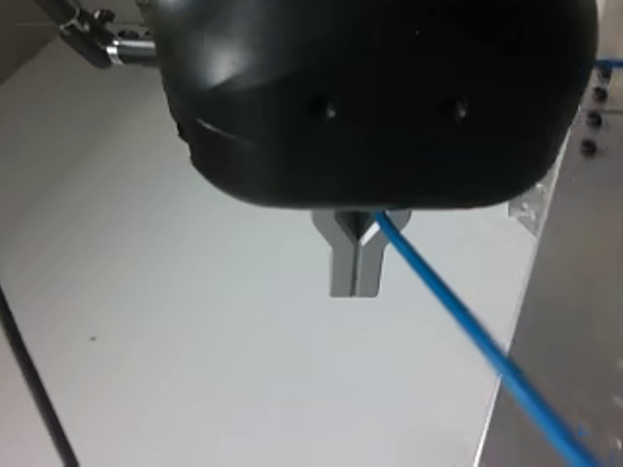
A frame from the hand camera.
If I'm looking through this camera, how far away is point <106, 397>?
About 1.197 meters from the camera.
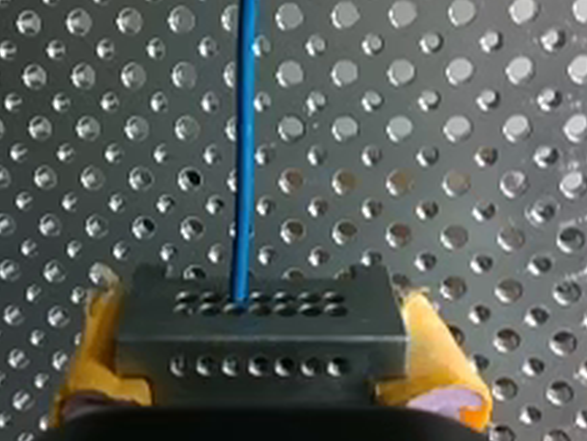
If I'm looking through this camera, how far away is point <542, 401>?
About 0.318 meters from the camera.
